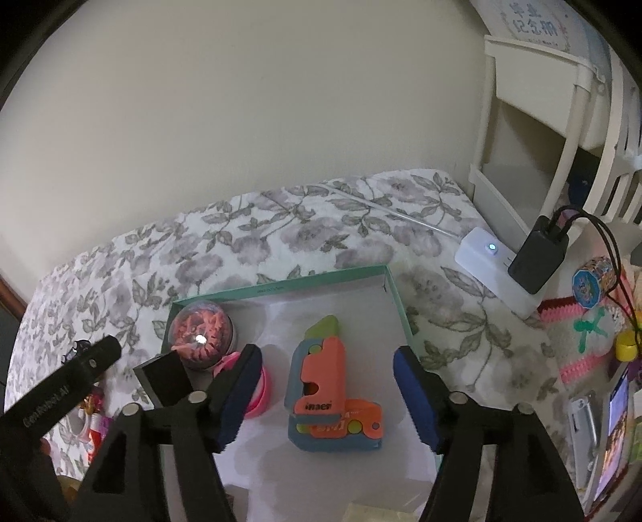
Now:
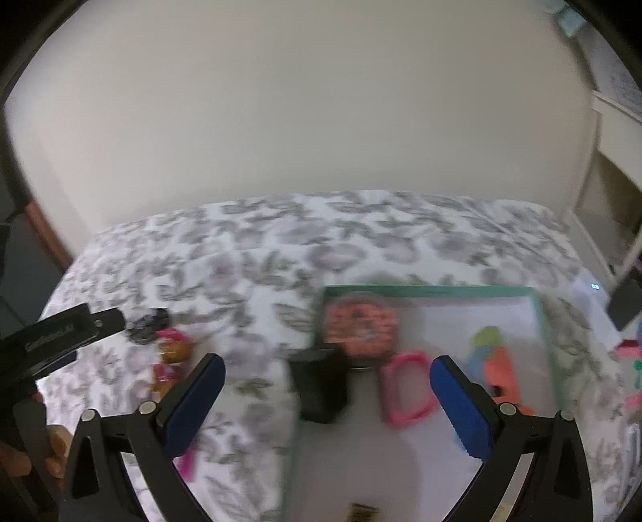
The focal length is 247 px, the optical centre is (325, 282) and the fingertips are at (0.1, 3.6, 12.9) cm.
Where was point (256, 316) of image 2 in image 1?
[140, 334]
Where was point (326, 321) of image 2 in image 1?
[173, 332]
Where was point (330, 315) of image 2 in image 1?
[176, 327]
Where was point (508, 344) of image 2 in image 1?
[353, 332]
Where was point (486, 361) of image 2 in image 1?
[309, 356]
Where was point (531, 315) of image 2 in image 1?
[388, 294]
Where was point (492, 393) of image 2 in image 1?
[302, 390]
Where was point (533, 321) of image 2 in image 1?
[390, 301]
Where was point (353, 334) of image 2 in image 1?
[191, 340]
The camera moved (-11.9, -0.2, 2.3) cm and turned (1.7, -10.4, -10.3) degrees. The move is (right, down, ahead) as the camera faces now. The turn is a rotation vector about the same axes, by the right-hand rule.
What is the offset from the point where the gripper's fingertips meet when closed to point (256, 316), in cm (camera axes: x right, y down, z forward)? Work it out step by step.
In image 1: (140, 334)
Lens distortion: too large to triangulate
Estimated depth ≈ 26.0 cm
Right of the camera ≈ -7.6 cm
Down from the camera ≈ 3.7 cm
Offset = (right, down, depth) − fingertips = (-7.6, 3.7, 26.0) − (0.1, 3.6, 12.9) = (-7.7, 0.1, 13.1) cm
Between the fingers? no
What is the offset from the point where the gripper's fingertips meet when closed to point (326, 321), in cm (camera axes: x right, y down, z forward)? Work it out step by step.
In image 1: (173, 332)
Lens distortion: too large to triangulate
Estimated depth ≈ 21.0 cm
Right of the camera = (x − centre x) × depth ÷ focal length = (326 − 325) × 21.0 ÷ 247 = 0.1 cm
Down from the camera = (y − centre y) × depth ÷ focal length = (321 − 282) × 21.0 ÷ 247 = 3.3 cm
Offset = (right, down, depth) − fingertips = (0.1, 3.3, 21.0) − (0.1, 3.6, 12.9) = (0.0, -0.3, 8.1) cm
Between the fingers? no
